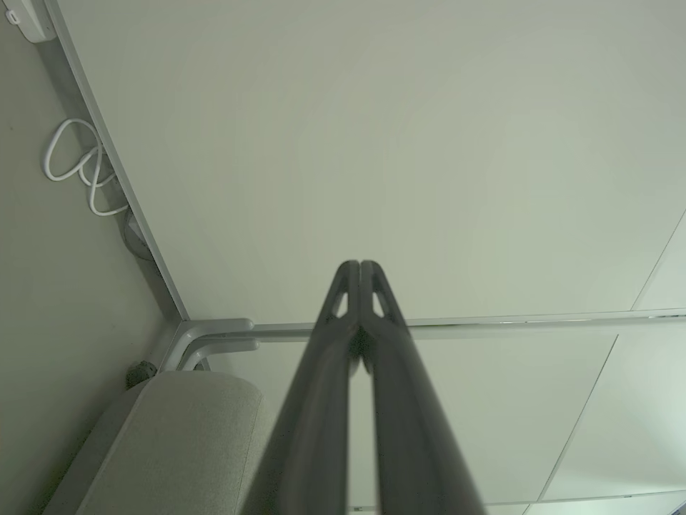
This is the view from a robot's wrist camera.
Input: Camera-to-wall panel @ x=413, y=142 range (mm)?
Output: 653 mm
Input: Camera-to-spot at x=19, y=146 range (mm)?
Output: 581 mm
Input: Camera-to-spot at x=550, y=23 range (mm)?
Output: 524 mm
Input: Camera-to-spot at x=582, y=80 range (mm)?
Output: 567 mm
